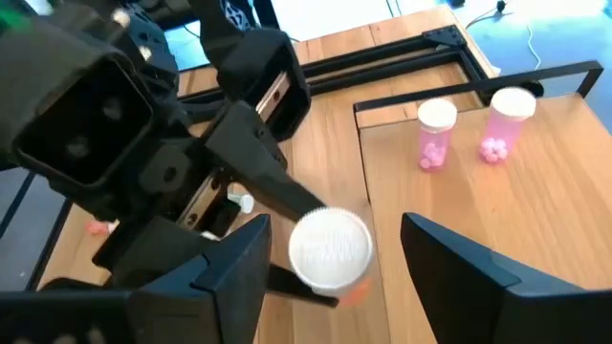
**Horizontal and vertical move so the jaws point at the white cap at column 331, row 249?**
Left: 4mm and down: 2mm.

